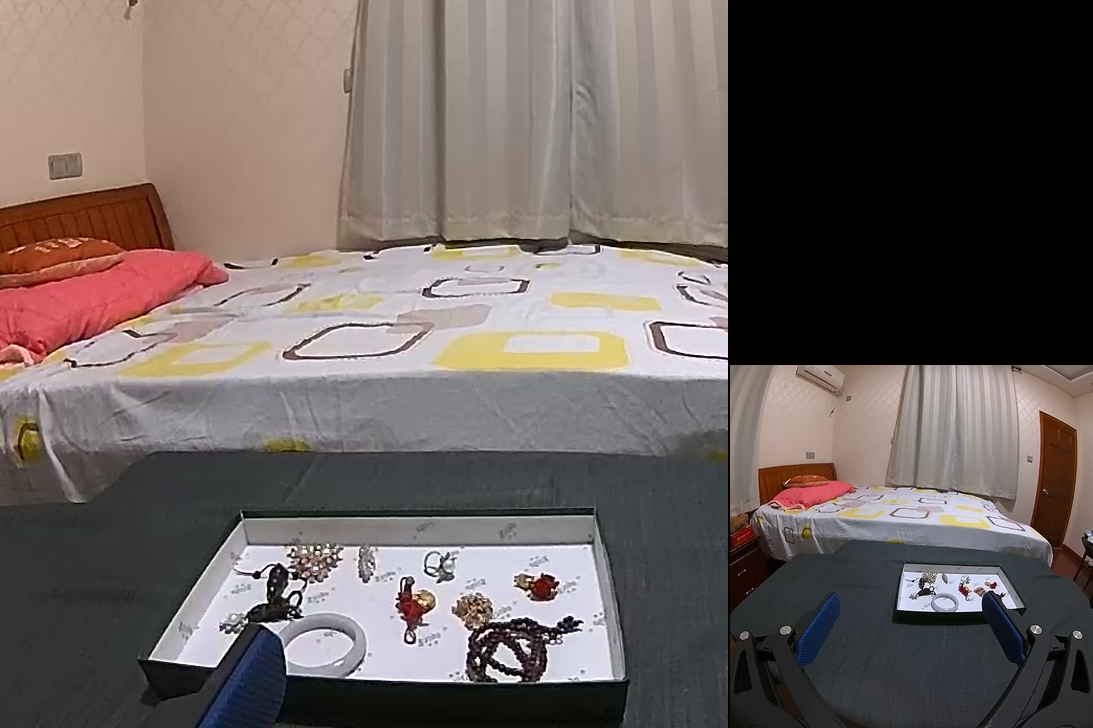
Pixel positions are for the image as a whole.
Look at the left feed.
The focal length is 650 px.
(1) Out of the white floor at (412, 662) and the pearl brooch at (311, 558), which one is the farther away?
Solution: pearl brooch
(2) i need the depth for pixel (547, 342)
Use inches. Digits only.
Solution: 34.8
(3) What's the distance from my viewpoint to the bed at (395, 357) in inches? Digits only.
Solution: 35.9
(4) How far off is pixel (369, 68) from whoever took this picture in inches? Digits only.
Solution: 81.8
